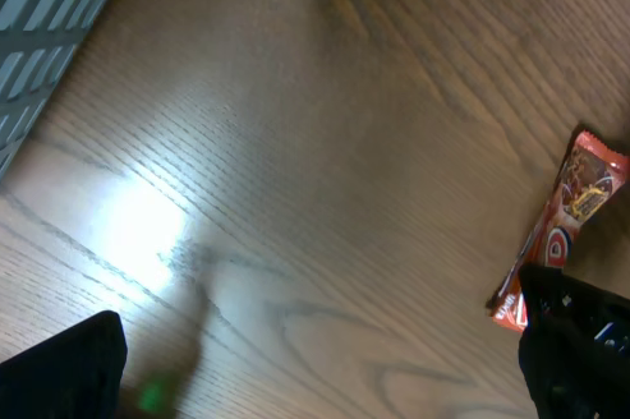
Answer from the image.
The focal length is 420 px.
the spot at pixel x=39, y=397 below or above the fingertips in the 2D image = below
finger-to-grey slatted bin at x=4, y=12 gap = 161 millimetres
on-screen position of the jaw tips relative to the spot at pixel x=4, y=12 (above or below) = below
